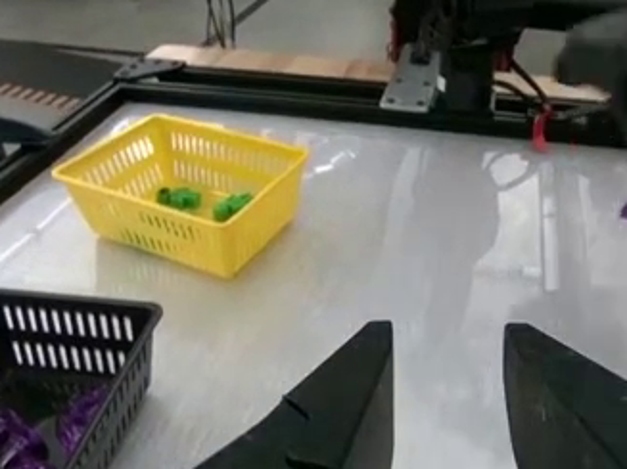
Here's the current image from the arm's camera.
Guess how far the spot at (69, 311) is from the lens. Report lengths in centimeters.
35.6 centimeters
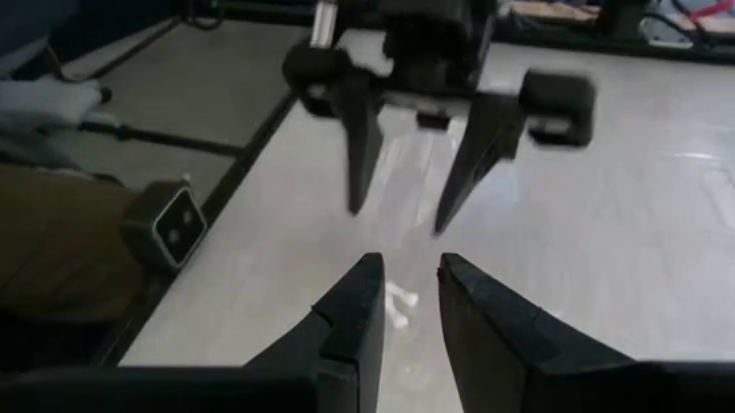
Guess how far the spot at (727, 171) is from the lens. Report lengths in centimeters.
37.6 centimeters
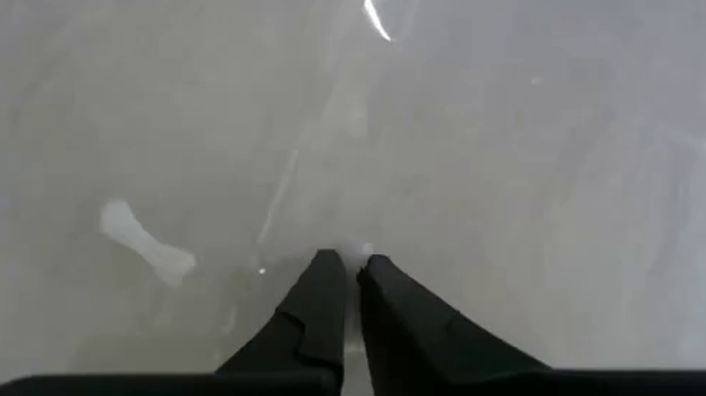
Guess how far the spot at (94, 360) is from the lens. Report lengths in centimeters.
9.3 centimeters
